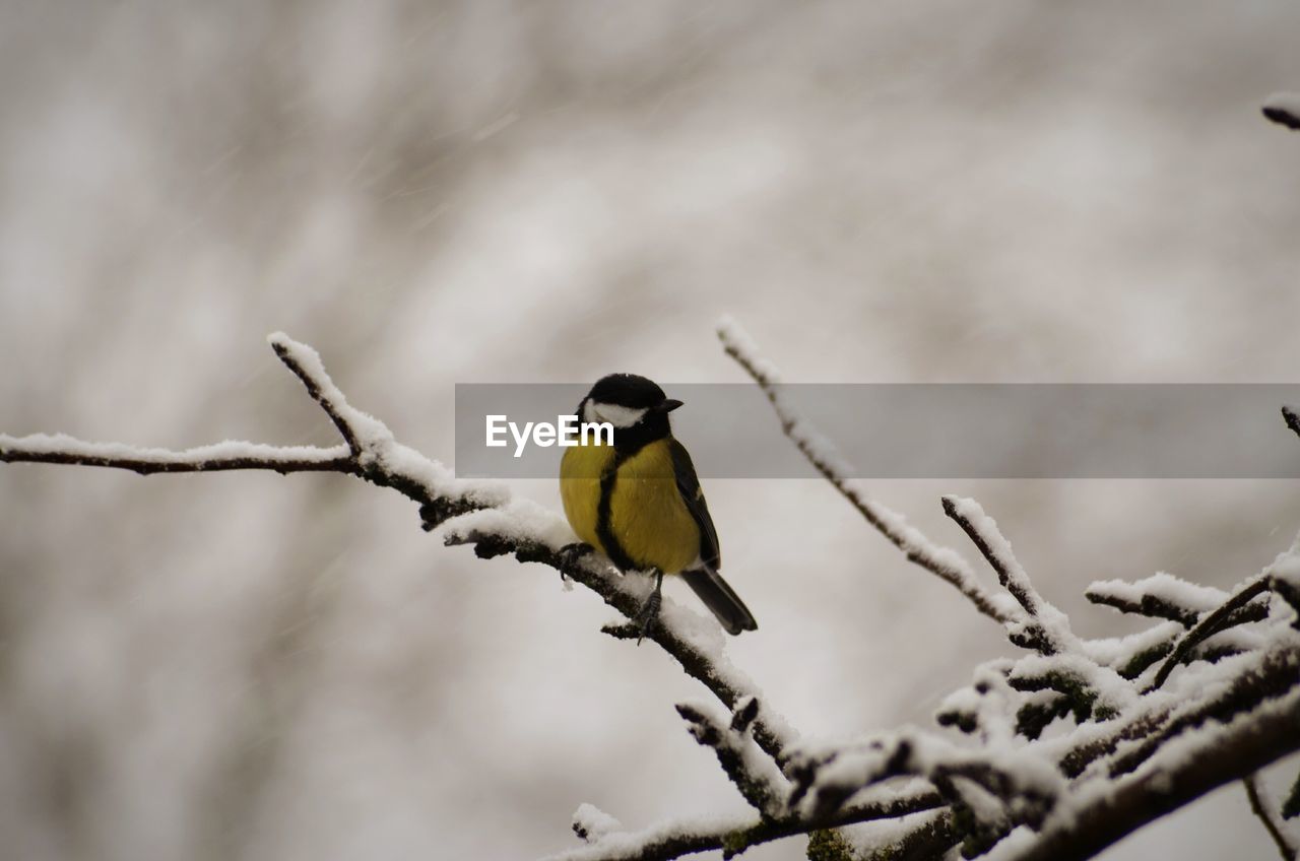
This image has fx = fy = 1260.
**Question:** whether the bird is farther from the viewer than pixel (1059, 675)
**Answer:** Yes.

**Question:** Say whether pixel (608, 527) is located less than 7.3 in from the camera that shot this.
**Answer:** No.

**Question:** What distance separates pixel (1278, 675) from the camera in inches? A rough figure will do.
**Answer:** 8

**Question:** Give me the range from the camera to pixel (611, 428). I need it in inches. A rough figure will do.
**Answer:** 19

